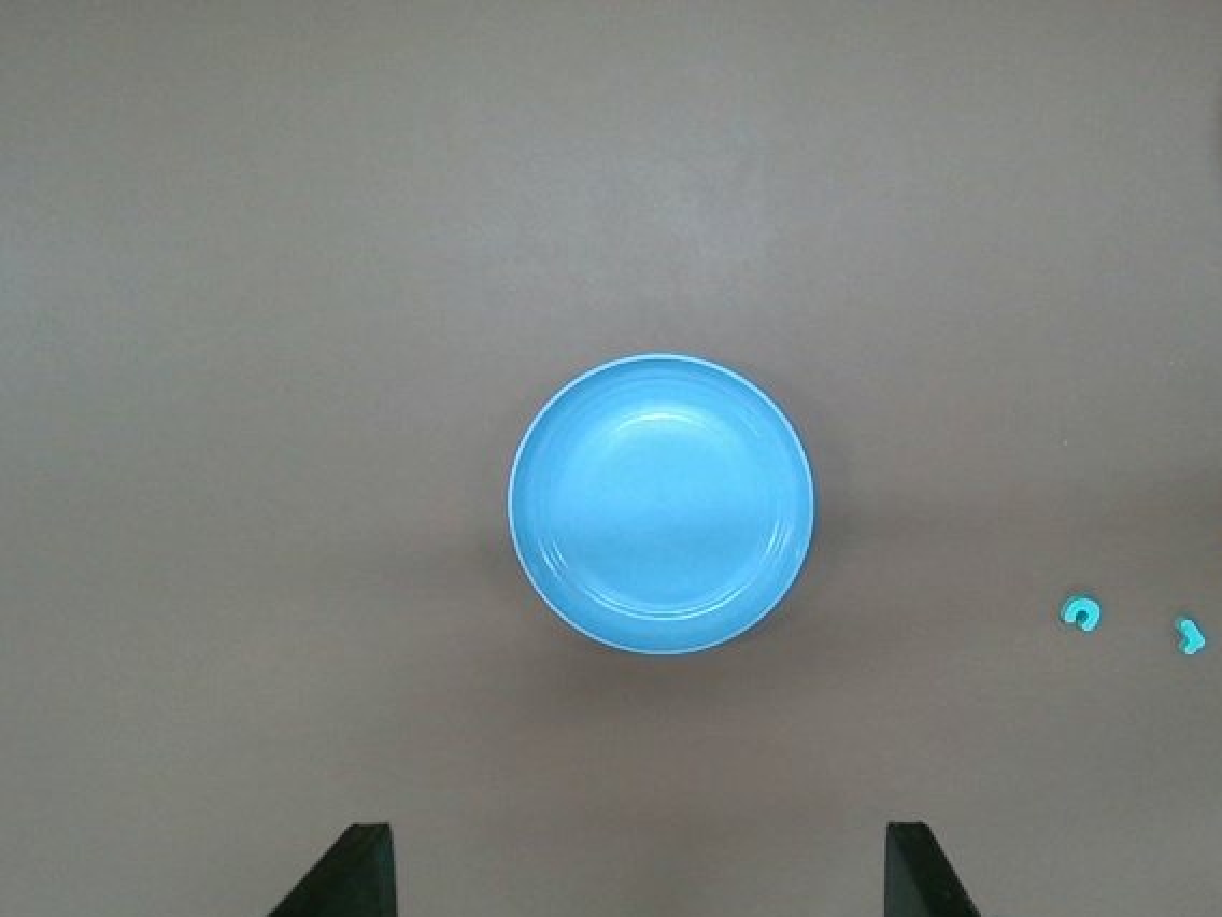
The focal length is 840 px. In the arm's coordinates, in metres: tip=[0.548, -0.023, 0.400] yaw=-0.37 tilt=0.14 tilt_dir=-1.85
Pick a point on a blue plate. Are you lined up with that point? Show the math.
Blue plate: pixel (661, 483)
Going straight down, the gripper lands at: (671, 482)
Error right in the image ≈ -0.006 m
Error up in the image ≈ 0.000 m
Image right, in the arm's axes = (cos(yaw), sin(yaw)) = (cos(-0.37), sin(-0.37)) = (0.932, -0.362)
Image up, in the arm's axes = (-sin(yaw), cos(yaw)) = (0.362, 0.932)
Move = error right × image right + error up × image up = -0.006 × (0.932, -0.362) + 0.000 × (0.362, 0.932) = (-0.006, 0.002) m
Target = tip + move = (0.548, -0.023) + (-0.006, 0.002) = (0.542, -0.021) m
Distance to move = √((-0.006)² + 0.002²) = 0.006 m
Lined up (within 0.02 m)? 0.006 < 0.02, so yes
